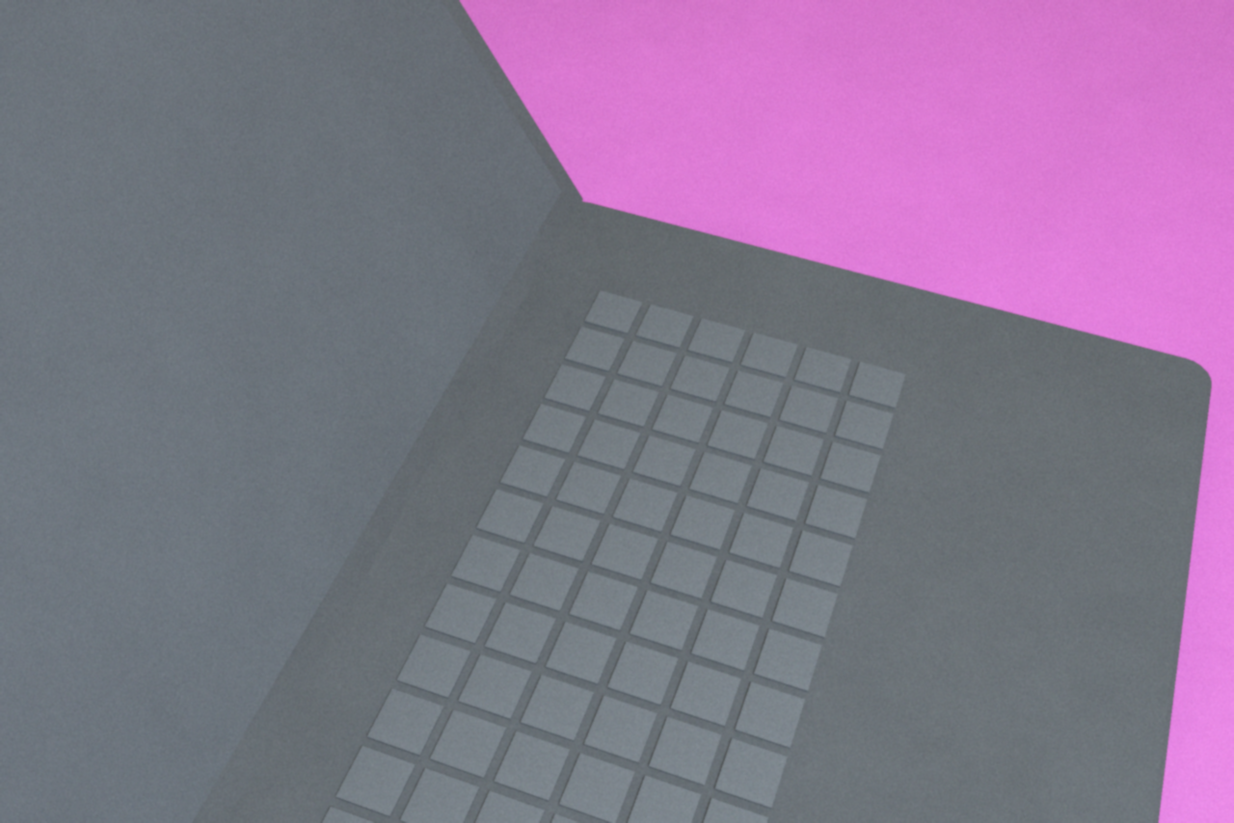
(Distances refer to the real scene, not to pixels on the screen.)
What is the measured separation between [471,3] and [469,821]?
39.5 cm

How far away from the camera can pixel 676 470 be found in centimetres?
46.5

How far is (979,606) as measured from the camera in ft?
1.428

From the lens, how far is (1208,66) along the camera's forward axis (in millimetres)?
634

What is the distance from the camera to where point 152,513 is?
376 millimetres

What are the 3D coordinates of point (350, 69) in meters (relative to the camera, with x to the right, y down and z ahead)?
(-0.083, -0.107, 0.454)

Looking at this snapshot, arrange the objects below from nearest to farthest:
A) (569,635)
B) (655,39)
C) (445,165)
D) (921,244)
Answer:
(569,635) < (445,165) < (921,244) < (655,39)

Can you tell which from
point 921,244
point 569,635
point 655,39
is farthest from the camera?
point 655,39

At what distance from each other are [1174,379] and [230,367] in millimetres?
313

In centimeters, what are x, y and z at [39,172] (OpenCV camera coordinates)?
(-14.3, -5.9, 35.9)

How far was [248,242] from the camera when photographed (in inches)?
16.23

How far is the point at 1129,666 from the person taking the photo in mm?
423

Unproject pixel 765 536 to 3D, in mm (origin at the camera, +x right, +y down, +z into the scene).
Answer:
(46, 39, 449)

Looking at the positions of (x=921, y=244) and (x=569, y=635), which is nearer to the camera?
(x=569, y=635)

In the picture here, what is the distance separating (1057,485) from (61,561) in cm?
29.9

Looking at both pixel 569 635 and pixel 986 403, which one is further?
pixel 986 403

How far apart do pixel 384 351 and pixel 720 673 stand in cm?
14.4

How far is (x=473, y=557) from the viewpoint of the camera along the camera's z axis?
44.1 centimetres

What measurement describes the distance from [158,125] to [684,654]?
20.8 centimetres

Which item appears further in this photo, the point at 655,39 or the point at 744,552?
the point at 655,39

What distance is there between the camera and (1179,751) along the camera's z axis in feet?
1.376

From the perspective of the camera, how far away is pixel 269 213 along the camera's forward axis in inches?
16.53

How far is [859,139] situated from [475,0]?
0.615 feet
